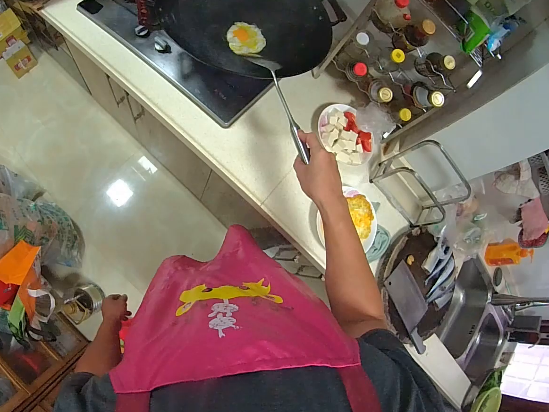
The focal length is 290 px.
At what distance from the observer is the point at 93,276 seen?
126.6 cm

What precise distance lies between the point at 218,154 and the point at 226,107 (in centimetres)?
13.5

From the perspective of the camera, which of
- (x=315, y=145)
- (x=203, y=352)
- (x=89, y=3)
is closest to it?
(x=203, y=352)

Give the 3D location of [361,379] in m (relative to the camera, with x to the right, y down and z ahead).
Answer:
(0.088, 0.156, 0.222)

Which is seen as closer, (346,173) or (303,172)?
(303,172)

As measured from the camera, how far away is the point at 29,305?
63.7 centimetres

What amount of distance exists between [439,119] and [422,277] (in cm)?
47.1

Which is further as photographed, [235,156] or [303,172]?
[235,156]

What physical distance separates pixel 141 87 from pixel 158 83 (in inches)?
2.03

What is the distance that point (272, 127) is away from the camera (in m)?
0.77

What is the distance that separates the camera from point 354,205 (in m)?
0.79

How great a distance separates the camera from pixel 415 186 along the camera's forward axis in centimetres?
92.2

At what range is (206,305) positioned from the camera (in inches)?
14.31

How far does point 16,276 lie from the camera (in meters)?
0.62

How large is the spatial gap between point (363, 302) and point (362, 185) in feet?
1.57

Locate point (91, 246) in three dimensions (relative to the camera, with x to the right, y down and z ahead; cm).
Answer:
(-92.7, 22.5, 127.2)

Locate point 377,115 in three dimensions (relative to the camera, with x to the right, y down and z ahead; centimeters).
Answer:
(31.7, -25.7, 79.7)

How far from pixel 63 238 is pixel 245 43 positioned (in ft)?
3.72

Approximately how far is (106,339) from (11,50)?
1.77 m

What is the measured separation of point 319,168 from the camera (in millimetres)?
484

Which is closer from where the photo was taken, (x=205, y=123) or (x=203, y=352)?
(x=203, y=352)

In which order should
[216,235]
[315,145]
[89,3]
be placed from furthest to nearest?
[216,235] > [89,3] > [315,145]

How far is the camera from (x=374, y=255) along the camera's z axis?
78.6 centimetres
